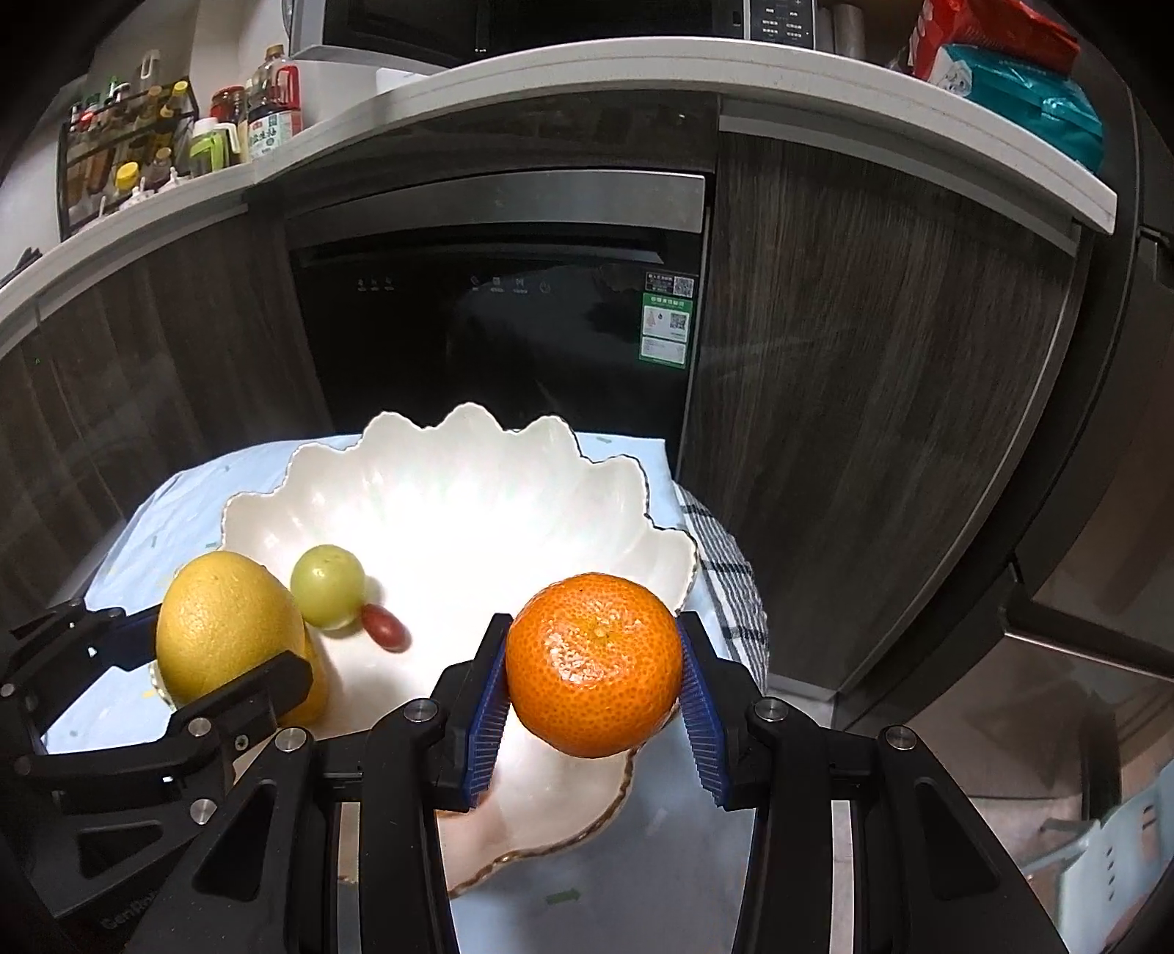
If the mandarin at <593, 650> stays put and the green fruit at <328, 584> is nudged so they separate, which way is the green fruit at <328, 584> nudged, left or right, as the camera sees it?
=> left
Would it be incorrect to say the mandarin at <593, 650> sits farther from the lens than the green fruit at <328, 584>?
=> yes
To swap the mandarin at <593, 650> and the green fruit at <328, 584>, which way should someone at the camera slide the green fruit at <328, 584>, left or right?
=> right
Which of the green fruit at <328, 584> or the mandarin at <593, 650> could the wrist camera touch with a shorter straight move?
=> the mandarin
